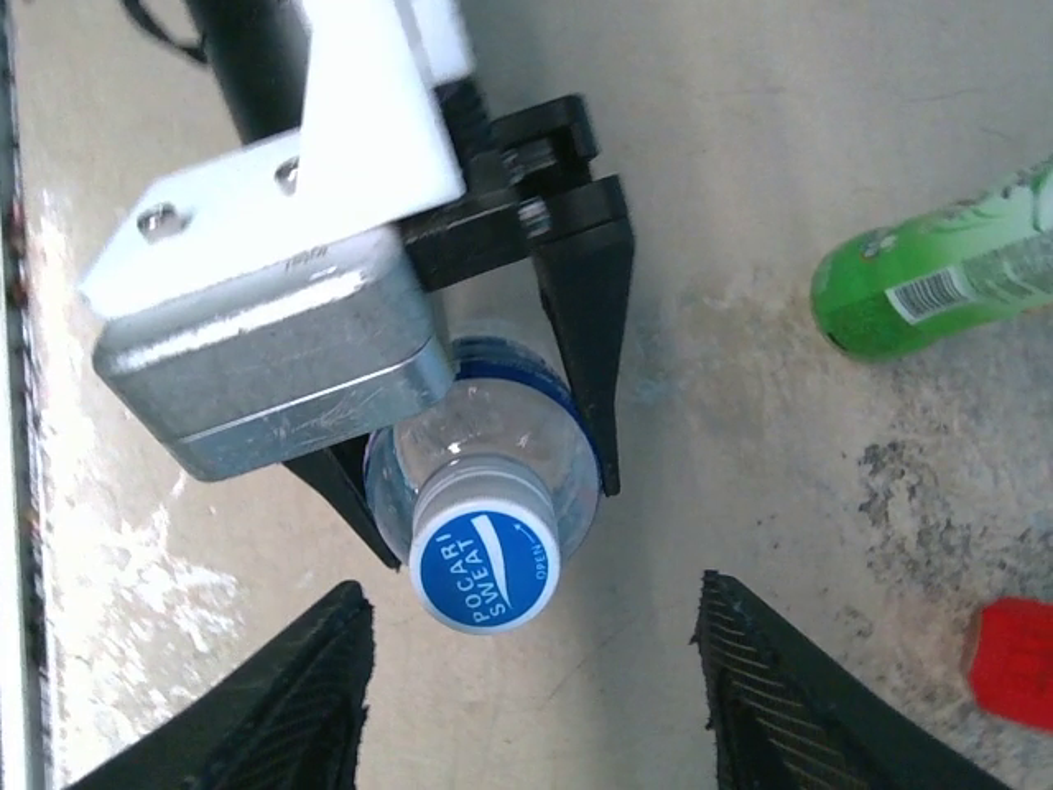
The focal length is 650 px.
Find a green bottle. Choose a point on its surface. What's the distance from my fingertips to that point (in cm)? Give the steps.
Where the fingertips would meet: at (536, 611), depth ≈ 9.6 cm
Green bottle: at (966, 264), depth ≈ 26.7 cm
Ahead = object depth - fingertip depth = 26.7 - 9.6 = 17.1 cm
Right of the fingertips ≈ 18.2 cm
Down from the fingertips ≈ -8.6 cm
Distance = sqrt(ahead^2 + right^2 + down^2) = sqrt(17.1^2 + 18.2^2 + (-8.6)^2) = 26.4 cm
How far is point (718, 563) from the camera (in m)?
0.312
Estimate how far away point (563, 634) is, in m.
0.285
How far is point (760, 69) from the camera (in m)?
0.366
